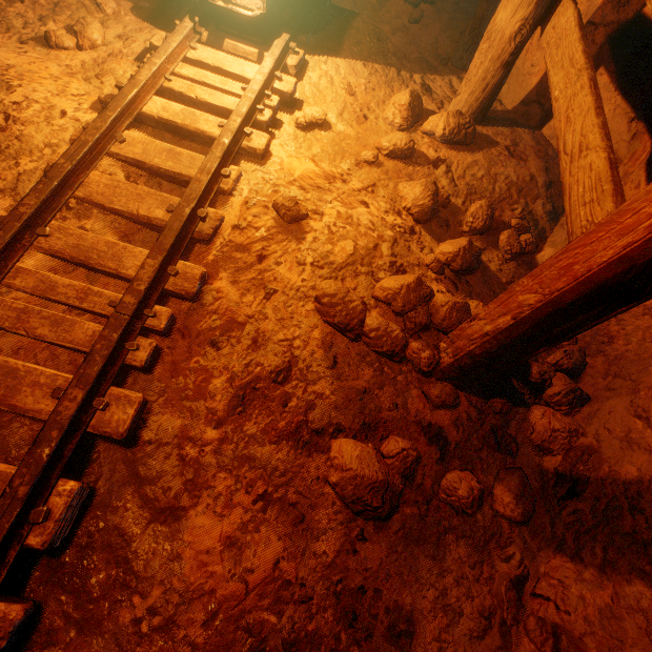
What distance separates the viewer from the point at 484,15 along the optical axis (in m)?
3.30

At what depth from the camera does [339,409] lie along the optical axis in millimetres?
1762

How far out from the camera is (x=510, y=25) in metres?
2.50

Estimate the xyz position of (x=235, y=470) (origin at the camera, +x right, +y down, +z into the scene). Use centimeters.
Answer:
(-44, 70, 162)

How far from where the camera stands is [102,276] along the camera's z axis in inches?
73.6

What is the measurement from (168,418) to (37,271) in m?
1.02

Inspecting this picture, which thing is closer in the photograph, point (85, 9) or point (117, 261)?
point (117, 261)

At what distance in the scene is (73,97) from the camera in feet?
7.86

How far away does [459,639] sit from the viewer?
1.44 meters

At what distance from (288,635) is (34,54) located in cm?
420

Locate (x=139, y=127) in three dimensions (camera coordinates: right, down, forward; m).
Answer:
(-1.34, -1.42, 2.42)

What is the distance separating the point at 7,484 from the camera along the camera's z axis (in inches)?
50.3

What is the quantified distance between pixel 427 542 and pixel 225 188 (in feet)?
7.71

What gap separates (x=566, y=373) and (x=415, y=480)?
1311 mm

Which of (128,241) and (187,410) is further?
(128,241)

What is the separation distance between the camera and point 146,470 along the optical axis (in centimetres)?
161

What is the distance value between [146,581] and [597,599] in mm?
1827

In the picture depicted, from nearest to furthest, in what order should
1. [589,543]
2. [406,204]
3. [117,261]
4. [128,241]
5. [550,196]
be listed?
[589,543]
[117,261]
[128,241]
[406,204]
[550,196]

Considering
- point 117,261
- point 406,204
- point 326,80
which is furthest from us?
point 326,80

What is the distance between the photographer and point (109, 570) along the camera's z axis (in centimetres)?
143

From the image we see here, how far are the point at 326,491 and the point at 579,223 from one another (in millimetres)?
1738

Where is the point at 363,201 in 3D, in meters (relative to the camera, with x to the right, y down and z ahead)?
(0.27, -0.92, 2.48)

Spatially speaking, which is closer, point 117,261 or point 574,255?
point 574,255
